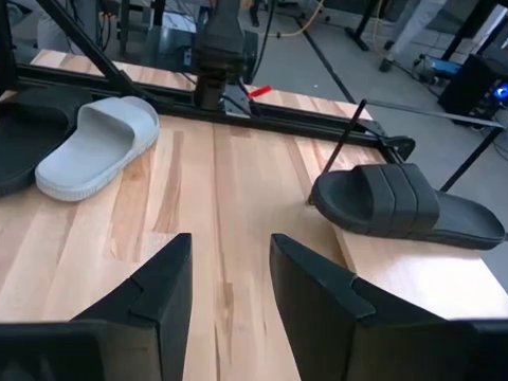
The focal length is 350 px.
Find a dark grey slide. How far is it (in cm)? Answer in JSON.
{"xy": [379, 200], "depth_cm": 41.2}
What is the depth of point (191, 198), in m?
0.496
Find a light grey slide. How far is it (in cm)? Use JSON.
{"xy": [115, 133], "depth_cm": 51.0}
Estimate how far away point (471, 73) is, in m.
2.993
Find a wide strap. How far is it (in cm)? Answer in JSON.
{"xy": [404, 202], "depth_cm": 40.9}
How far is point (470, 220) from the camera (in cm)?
46.8
